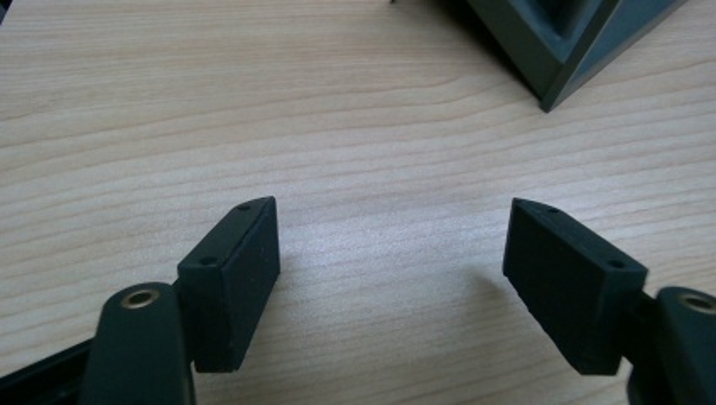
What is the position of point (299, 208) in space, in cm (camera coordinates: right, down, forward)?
(-2.0, 0.2, 12.3)

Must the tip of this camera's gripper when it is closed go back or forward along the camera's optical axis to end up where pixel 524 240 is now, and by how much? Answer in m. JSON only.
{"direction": "back", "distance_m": 0.027}

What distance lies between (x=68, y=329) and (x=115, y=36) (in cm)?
12.5

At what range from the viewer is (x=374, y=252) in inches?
4.58

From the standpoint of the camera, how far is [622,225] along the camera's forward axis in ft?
0.409

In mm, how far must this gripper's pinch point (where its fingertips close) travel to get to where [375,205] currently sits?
13

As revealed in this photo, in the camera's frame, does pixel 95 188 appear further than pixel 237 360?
Yes

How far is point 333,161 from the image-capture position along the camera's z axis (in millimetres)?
132

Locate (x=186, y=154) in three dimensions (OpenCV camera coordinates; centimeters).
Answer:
(-6.1, -1.7, 13.1)

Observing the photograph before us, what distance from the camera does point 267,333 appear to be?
0.338 ft

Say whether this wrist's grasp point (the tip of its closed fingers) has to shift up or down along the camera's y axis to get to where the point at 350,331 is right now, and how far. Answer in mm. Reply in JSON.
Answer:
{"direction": "down", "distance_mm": 29}

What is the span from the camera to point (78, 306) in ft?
0.341

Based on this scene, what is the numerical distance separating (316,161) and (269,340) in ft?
0.203

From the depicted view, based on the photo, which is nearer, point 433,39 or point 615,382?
point 615,382

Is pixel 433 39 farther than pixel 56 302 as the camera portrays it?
Yes

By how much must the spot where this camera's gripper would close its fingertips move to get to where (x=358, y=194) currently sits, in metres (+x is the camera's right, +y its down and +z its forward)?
(-0.009, -0.010, 0.013)

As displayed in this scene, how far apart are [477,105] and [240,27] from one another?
110 mm

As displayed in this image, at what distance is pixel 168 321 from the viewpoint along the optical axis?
58 millimetres

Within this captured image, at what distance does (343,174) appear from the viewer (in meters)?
0.130

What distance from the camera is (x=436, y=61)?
0.160 metres

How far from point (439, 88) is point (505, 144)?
0.036 metres

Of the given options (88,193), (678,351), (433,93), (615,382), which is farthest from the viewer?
(433,93)

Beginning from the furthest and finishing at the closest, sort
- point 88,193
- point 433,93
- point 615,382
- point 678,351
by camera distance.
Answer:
point 433,93 > point 88,193 > point 615,382 > point 678,351

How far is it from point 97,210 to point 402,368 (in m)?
0.108

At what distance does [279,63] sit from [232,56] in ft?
0.067

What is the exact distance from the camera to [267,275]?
0.085 meters

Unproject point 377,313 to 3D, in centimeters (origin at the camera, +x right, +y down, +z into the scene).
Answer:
(0.6, 3.2, 10.7)
